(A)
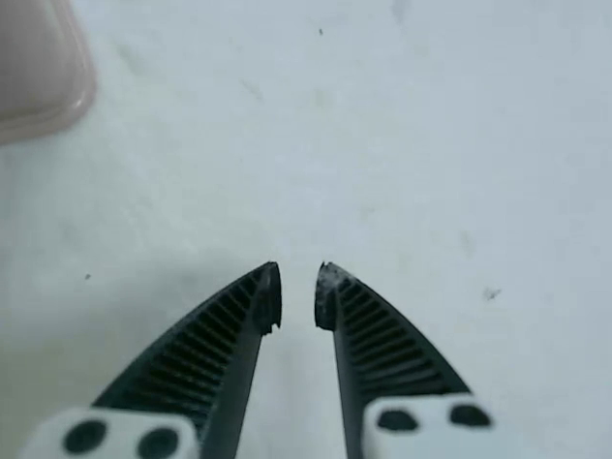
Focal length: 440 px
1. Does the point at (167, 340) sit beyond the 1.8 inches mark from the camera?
Yes.
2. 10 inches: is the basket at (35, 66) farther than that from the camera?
No.
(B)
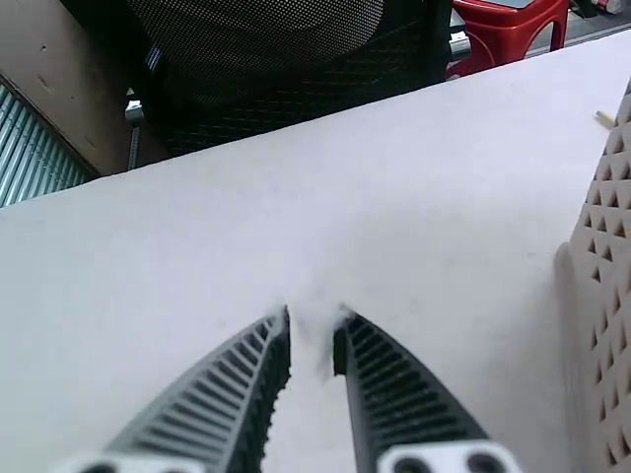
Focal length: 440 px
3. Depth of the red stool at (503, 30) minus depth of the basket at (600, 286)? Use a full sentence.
How much farther the red stool at (503, 30) is than the basket at (600, 286) from the camera: 34.9 inches.
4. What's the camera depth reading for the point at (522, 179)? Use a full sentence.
The depth of the point at (522, 179) is 12.1 inches.
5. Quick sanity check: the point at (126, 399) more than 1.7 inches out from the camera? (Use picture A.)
Yes.
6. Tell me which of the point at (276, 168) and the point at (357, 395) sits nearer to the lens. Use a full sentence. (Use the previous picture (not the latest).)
For the point at (276, 168) versus the point at (357, 395), closer to the camera is the point at (357, 395).
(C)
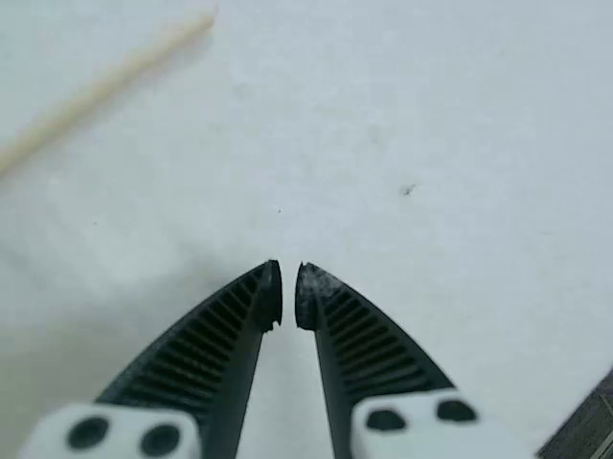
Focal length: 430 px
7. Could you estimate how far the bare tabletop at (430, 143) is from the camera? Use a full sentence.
The bare tabletop at (430, 143) lies at roughly 7.7 inches from the camera.
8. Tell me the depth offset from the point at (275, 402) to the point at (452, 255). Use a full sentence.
In this image, the point at (452, 255) is behind the point at (275, 402) by roughly 1.1 inches.
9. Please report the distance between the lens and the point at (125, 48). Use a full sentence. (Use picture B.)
The range from the camera to the point at (125, 48) is 22.1 inches.
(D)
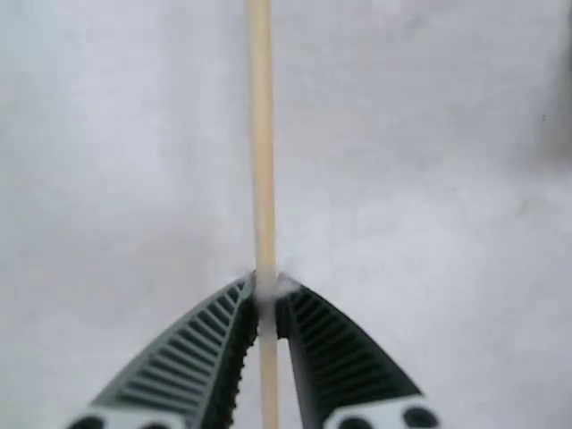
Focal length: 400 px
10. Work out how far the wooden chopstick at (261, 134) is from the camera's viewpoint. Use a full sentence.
The z-distance from the camera to the wooden chopstick at (261, 134) is 5.8 inches.
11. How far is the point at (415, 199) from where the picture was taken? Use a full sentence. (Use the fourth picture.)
From the lens, the point at (415, 199) is about 6.0 inches away.
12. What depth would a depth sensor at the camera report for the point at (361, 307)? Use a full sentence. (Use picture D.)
The z-distance from the camera to the point at (361, 307) is 6.5 inches.
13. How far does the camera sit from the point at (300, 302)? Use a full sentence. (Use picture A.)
The distance from the camera to the point at (300, 302) is 6.9 inches.
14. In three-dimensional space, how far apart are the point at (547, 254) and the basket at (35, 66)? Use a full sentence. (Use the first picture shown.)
distance from the point at (547, 254) to the basket at (35, 66) is roughly 8.9 inches
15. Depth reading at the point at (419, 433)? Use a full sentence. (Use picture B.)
From where the picture was taken, the point at (419, 433) is about 3.3 inches away.
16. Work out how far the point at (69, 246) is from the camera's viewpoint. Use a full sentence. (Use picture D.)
The camera depth at the point at (69, 246) is 6.5 inches.
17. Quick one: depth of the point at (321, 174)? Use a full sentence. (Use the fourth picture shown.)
Looking through the camera, the point at (321, 174) is about 5.9 inches away.
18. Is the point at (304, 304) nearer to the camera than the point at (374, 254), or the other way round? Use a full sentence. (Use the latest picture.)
Measured from the camera, the closer of the point at (374, 254) and the point at (304, 304) is the point at (304, 304).
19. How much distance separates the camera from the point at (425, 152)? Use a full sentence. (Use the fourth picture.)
The photo places the point at (425, 152) at a depth of 5.8 inches.
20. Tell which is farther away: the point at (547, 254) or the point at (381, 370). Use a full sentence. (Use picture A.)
Ranking the point at (547, 254) and the point at (381, 370) by depth, the farther comes out as the point at (547, 254).
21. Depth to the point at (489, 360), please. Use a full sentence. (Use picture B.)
Seen from the camera, the point at (489, 360) lies at a depth of 9.2 inches.
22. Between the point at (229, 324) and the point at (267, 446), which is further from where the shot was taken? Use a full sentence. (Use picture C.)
Out of the point at (267, 446) and the point at (229, 324), the one further from the camera is the point at (267, 446).
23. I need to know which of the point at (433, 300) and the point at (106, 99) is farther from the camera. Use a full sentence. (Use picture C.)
Between the point at (433, 300) and the point at (106, 99), the more distant from the lens is the point at (433, 300).
